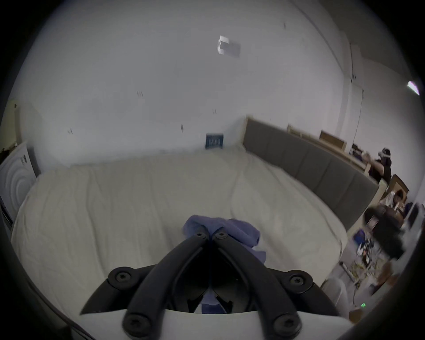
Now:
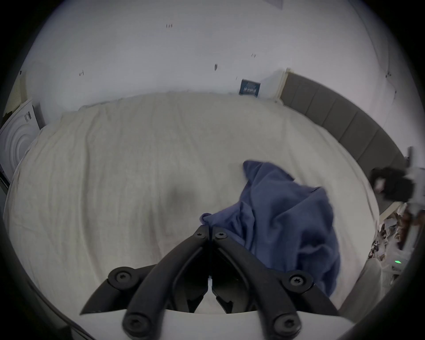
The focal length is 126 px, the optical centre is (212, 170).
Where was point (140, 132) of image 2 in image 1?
[125, 208]
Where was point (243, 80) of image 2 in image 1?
[207, 135]
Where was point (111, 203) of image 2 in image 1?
[117, 257]
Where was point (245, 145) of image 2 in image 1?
[195, 214]
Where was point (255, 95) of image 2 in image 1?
[220, 146]
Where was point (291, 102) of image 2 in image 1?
[251, 147]
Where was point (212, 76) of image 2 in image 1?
[179, 136]
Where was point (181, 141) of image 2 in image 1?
[152, 216]
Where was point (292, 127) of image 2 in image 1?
[243, 181]
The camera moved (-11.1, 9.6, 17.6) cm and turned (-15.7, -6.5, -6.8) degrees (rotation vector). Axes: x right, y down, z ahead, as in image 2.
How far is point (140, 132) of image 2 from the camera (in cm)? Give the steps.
Same point in image 1: (125, 208)
Lens distortion: too large to triangulate
Depth by eye ≈ 30.3 cm
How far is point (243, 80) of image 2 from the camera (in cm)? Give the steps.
Same point in image 1: (207, 135)
Lens distortion: too large to triangulate
Depth by eye ≈ 80.1 cm
